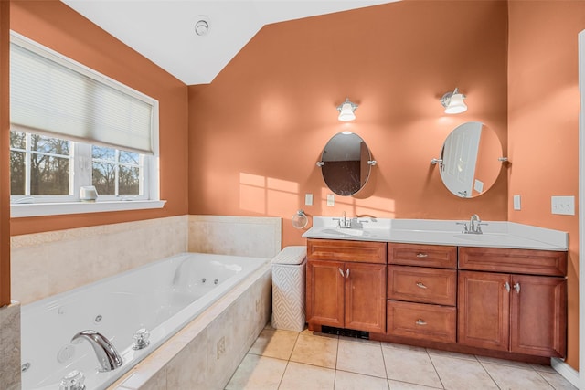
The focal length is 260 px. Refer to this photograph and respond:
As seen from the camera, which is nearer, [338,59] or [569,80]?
[569,80]

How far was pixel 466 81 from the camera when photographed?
7.34 ft

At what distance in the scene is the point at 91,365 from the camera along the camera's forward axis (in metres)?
1.51

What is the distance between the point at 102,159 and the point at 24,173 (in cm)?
53

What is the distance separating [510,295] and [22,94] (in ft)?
10.7

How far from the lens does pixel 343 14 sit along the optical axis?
2.48m

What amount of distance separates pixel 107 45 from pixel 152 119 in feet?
2.22

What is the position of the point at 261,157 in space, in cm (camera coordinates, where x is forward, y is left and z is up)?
(274, 33, 40)

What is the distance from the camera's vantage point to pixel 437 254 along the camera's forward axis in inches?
71.4

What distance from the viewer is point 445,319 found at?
1.79m

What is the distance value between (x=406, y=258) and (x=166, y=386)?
1.61 meters

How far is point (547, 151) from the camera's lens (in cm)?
174

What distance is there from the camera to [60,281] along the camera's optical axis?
167 centimetres

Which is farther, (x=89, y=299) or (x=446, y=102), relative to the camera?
(x=446, y=102)

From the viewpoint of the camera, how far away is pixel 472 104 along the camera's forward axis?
88.0 inches

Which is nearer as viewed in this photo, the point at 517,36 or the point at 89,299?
the point at 89,299

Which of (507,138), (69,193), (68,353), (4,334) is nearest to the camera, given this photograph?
(4,334)

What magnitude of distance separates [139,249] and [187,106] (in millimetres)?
1664

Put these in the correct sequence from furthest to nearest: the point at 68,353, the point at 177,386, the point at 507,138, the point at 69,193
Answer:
the point at 507,138
the point at 69,193
the point at 68,353
the point at 177,386

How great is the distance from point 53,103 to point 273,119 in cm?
172

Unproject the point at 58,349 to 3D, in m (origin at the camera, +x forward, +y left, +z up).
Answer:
(1.46, 1.33, -0.88)

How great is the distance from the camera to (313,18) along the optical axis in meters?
2.55

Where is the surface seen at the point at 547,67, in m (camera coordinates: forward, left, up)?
(1.74, -1.73, 0.87)
